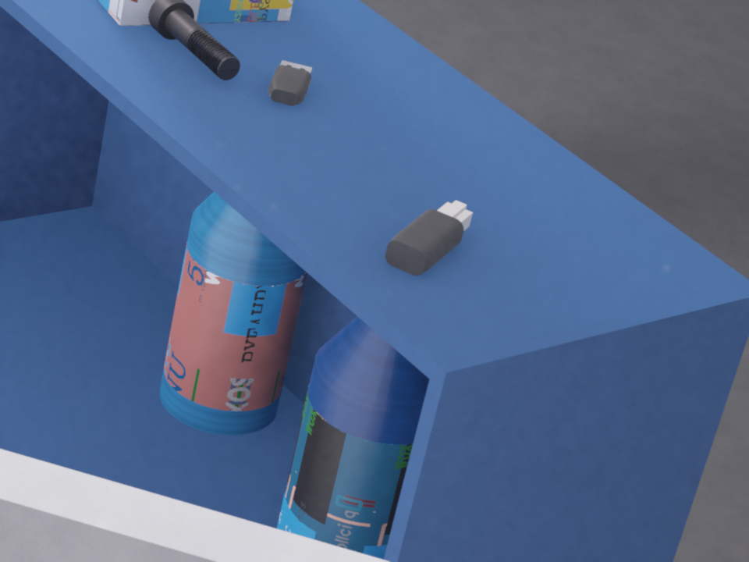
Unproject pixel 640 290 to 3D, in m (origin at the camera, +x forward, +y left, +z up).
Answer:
(0.908, -0.107, -0.004)

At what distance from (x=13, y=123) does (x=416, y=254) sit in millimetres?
452

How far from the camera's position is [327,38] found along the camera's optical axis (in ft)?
3.48

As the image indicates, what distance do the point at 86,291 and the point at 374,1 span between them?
104.65 inches

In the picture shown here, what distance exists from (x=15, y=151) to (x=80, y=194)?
6.1cm

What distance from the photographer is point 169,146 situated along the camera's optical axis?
94.3 cm

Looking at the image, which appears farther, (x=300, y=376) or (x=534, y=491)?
(x=300, y=376)

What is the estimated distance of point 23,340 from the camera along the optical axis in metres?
1.19

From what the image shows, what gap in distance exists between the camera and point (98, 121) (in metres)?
1.30

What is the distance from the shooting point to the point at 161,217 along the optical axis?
1.27 meters

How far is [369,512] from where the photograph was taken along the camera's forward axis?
3.342 feet

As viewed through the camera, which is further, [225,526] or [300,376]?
[300,376]

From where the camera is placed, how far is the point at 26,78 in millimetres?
1253

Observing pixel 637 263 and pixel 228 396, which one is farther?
pixel 228 396

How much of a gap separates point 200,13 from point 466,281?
23.0 cm

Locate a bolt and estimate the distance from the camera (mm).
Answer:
(193,37), 1002 mm

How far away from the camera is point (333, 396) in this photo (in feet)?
3.28

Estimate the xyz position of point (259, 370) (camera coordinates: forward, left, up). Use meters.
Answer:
(1.140, 0.058, -0.045)
